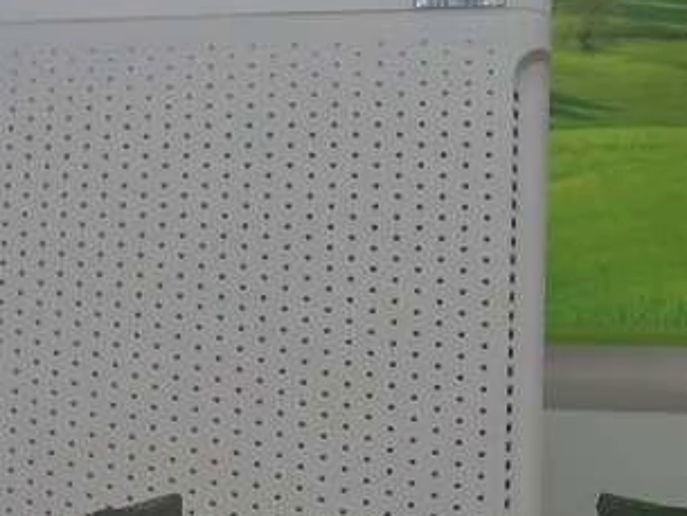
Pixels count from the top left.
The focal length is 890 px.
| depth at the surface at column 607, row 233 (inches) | 45.6 |
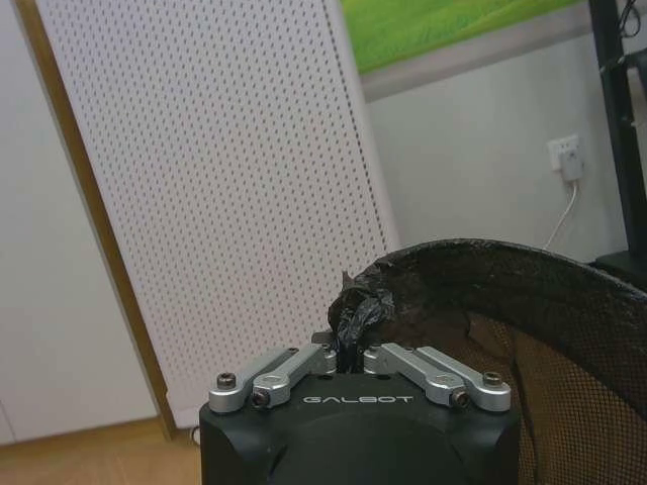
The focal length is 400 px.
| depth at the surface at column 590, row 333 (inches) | 10.4 |
